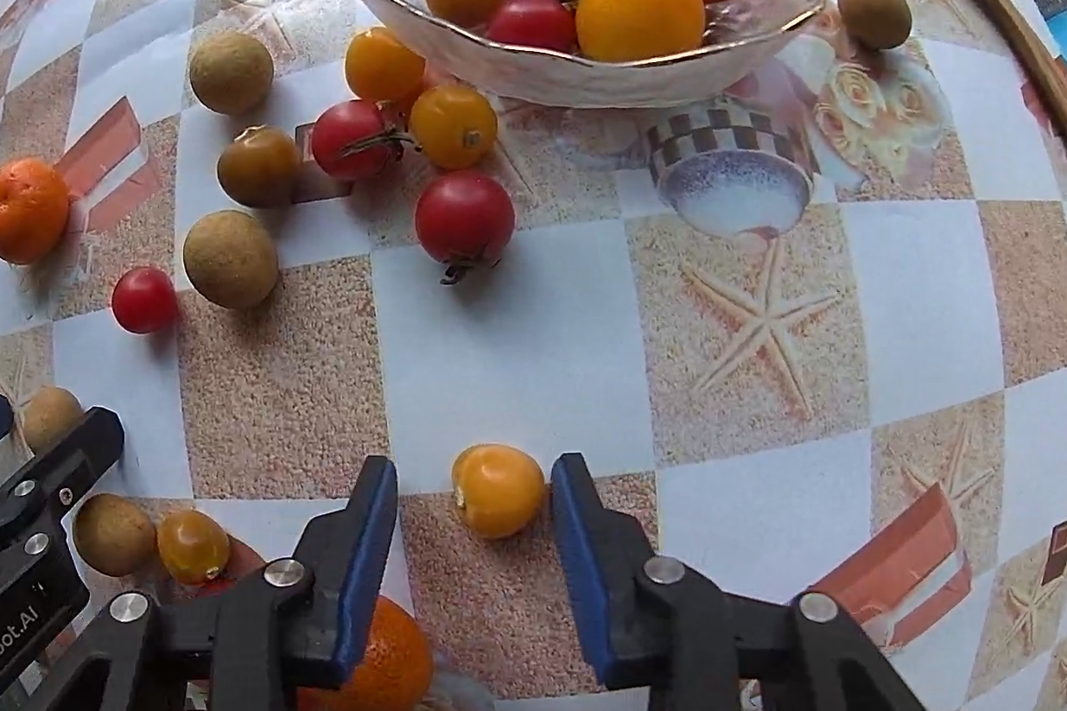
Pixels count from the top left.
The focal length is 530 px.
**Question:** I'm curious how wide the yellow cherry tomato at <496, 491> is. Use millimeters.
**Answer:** About 20 mm.

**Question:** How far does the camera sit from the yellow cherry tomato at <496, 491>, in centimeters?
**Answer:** About 10.9 cm.

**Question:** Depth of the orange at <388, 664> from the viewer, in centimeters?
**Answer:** About 10.0 cm.

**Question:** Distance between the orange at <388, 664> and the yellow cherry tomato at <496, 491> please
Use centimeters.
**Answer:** About 4.7 cm.

